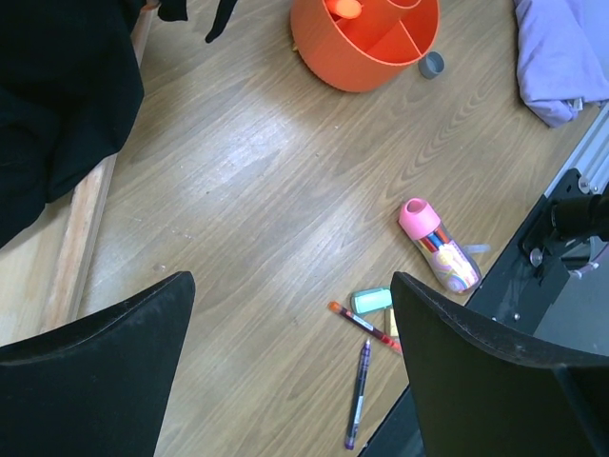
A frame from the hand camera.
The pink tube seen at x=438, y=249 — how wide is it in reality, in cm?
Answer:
Just about 3.9 cm.
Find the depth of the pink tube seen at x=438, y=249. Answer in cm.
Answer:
Its depth is about 44.8 cm.
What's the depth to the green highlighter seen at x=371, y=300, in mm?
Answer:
429 mm.
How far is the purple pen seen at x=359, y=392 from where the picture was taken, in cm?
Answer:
41.8 cm, roughly.
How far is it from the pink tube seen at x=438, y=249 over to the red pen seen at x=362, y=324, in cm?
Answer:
It comes to 12.9 cm.
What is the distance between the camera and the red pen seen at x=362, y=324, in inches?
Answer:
Estimated at 16.8 in.
